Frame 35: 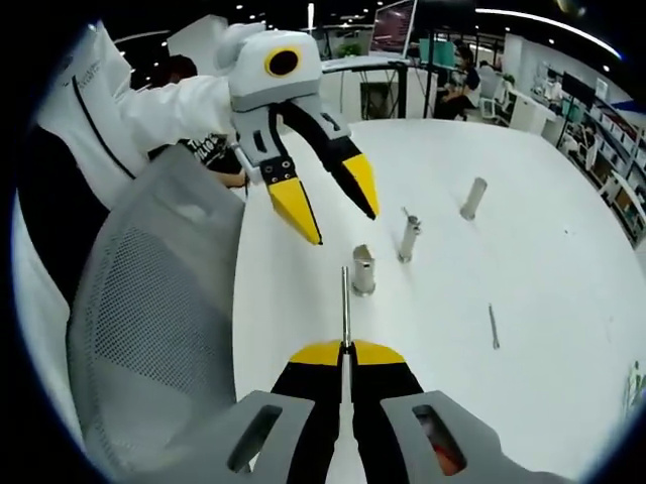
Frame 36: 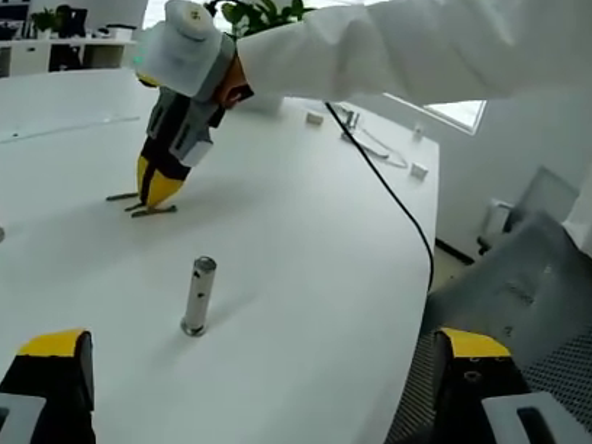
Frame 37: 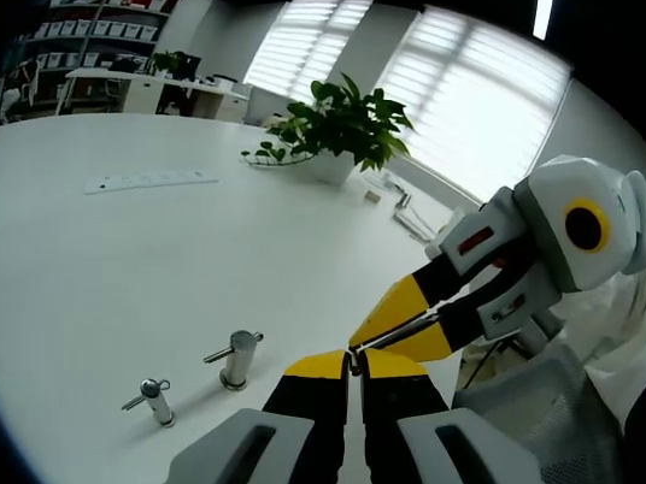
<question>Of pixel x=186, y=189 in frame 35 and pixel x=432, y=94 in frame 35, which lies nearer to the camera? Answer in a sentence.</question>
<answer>The nearer one is pixel x=186, y=189 in frame 35.</answer>
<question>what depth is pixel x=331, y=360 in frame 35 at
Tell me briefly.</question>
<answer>8.2 cm.</answer>
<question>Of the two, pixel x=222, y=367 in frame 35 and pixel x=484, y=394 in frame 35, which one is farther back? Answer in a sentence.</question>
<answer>Pixel x=222, y=367 in frame 35 is farther.</answer>
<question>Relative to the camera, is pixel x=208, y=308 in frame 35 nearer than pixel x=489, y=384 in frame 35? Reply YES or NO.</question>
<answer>NO</answer>
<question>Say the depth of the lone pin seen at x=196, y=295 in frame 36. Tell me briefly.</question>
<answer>Somewhere near 17.6 cm.</answer>
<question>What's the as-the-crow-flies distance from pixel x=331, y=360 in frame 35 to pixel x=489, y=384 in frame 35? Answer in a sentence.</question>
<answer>They're about 19.1 cm apart.</answer>
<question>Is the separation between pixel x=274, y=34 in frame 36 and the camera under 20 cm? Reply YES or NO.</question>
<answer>NO</answer>
